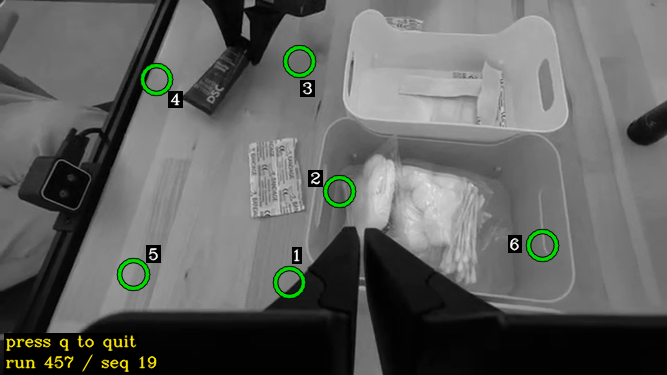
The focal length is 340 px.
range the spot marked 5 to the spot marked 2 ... 22.3 centimeters.
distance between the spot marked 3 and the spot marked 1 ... 27.4 centimeters.
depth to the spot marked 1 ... 32.5 centimeters.
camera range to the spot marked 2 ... 32.0 centimeters.
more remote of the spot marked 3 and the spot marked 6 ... The spot marked 3.
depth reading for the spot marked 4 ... 43.8 centimeters.
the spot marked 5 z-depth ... 33.8 centimeters.
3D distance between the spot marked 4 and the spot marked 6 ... 47.3 centimeters.
